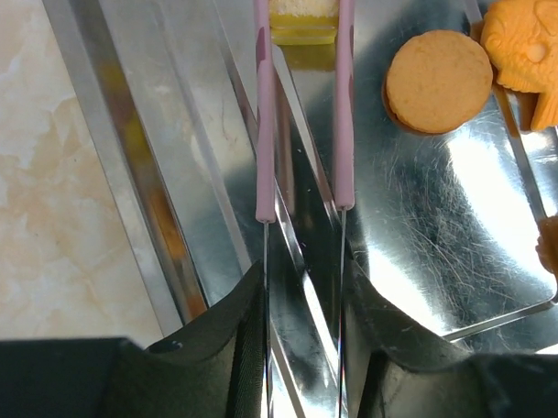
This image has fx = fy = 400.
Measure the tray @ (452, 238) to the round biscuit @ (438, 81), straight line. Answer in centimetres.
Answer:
Around 7 centimetres.
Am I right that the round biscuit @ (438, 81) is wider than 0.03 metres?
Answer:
Yes
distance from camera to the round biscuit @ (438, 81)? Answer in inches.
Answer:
Estimated at 6 inches.
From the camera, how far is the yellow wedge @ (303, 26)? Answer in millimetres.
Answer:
It's roughly 150 millimetres from the lens.
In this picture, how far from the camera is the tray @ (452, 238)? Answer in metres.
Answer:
Estimated at 0.17 metres.
